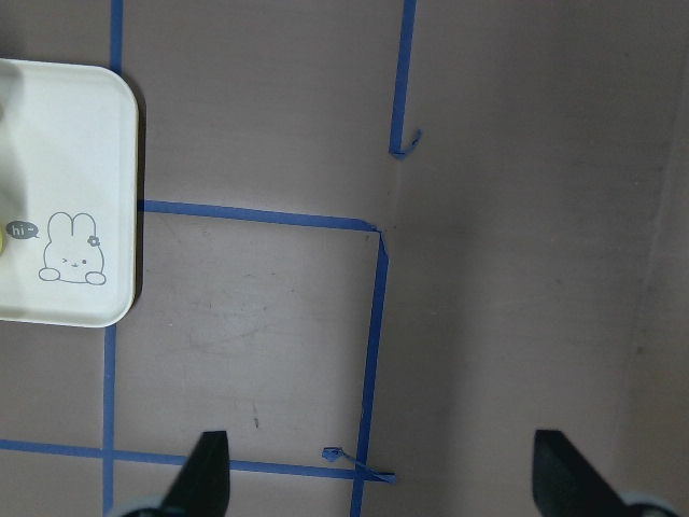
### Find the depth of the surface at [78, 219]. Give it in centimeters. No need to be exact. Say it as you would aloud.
Forty-four centimetres

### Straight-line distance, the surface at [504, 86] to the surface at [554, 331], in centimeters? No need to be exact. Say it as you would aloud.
Twenty-two centimetres

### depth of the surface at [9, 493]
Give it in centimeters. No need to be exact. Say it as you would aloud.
Forty-eight centimetres

